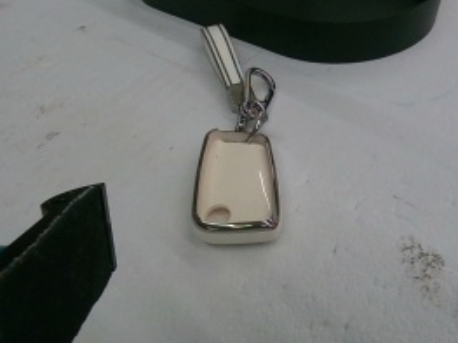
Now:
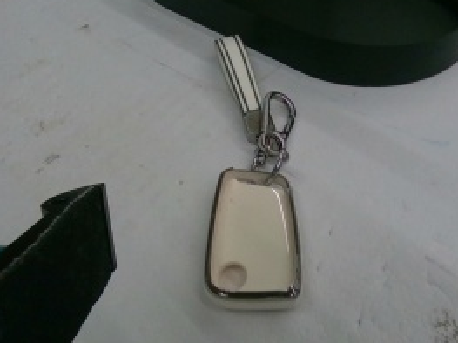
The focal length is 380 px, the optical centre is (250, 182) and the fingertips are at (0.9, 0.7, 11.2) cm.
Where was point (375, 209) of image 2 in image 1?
[347, 160]
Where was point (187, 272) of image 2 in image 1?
[176, 220]
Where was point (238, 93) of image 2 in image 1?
[222, 71]
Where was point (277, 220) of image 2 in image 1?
[258, 169]
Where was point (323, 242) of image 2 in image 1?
[300, 189]
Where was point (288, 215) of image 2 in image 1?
[268, 164]
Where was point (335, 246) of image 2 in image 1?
[311, 191]
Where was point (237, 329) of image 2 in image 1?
[223, 262]
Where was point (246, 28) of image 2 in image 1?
[229, 19]
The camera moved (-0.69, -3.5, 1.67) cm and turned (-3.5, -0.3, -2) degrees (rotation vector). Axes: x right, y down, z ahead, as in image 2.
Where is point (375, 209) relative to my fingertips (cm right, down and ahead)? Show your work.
Same point in image 1: (347, 160)
Lens distortion: small
With the camera's turn undone = (347, 160) rotated by (3.5, 0.3, 2) degrees = (351, 140)
Parallax in y = 140 − 209 = -69 px
Pixels from centre = 140 − 182 = -42 px
Depth = (focal length × move down − pixels from centre × move ahead) ÷ parallax = (380 × (-3.5) − (-42) × 1.67) ÷ (-69) = (-1330 − (-70.14)) ÷ (-69) = -1259.86 ÷ (-69) = 18.3 cm
Right of the camera = (x − centre x) × depth ÷ focal length = (375 − 250) × 18.3 ÷ 380 = 6.0 cm
Down from the camera = (y − centre y) × depth ÷ focal length = (209 − 182) × 18.3 ÷ 380 = 1.3 cm
Offset = (right, down, depth) − fingertips = (6.0, 1.3, 18.3) − (0.9, 0.7, 11.2) = (5.1, 0.6, 7.1) cm
Would the fingertips close on that exact spot? no
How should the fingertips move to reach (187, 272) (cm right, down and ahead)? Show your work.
Same point in image 1: (176, 220)
Lens distortion: small
With the camera's turn undone = (176, 220) rotated by (3.5, 0.3, 2) degrees = (177, 194)
Parallax in y = 194 − 272 = -78 px
Pixels from centre = 194 − 182 = 12 px
Depth = (focal length × move down − pixels from centre × move ahead) ÷ parallax = (380 × (-3.5) − 12 × 1.67) ÷ (-78) = (-1330 − 20.04) ÷ (-78) = -1350.04 ÷ (-78) = 17.3 cm
Right of the camera = (x − centre x) × depth ÷ focal length = (187 − 250) × 17.3 ÷ 380 = -2.9 cm
Down from the camera = (y − centre y) × depth ÷ focal length = (272 − 182) × 17.3 ÷ 380 = 4.1 cm
Offset = (right, down, depth) − fingertips = (-2.9, 4.1, 17.3) − (0.9, 0.7, 11.2) = (-3.8, 3.4, 6.1) cm
Would the fingertips close on that exact spot? no
